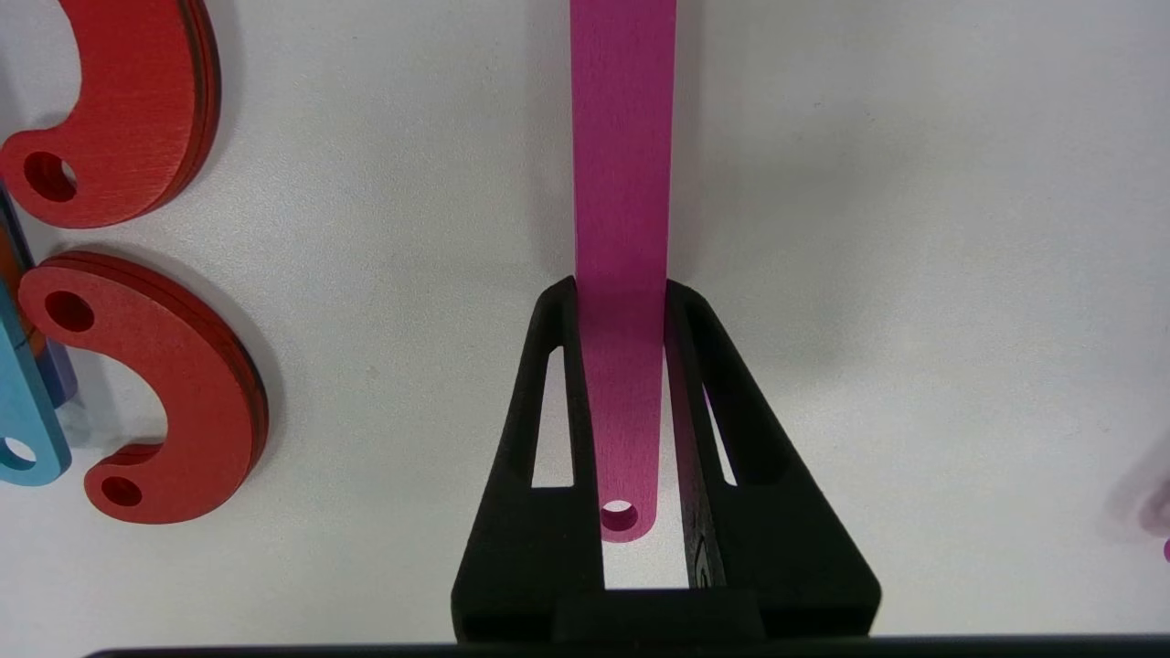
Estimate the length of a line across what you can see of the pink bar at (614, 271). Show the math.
True span ≈ 1.7 cm
Opposite edges: (575, 271), (666, 271)
Apparent span = 666 - 575 = 91 px
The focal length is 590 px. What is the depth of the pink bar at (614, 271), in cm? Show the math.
Depth = focal length · true span / apparent span = 590 · 1.7 / 91 = 11.0 cm
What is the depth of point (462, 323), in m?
0.133
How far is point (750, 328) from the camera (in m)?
0.132
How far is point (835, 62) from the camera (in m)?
0.109
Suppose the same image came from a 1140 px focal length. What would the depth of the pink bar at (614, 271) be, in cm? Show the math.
Depth = focal length · true span / apparent span = 1140 · 1.7 / 91 = 21.3 cm
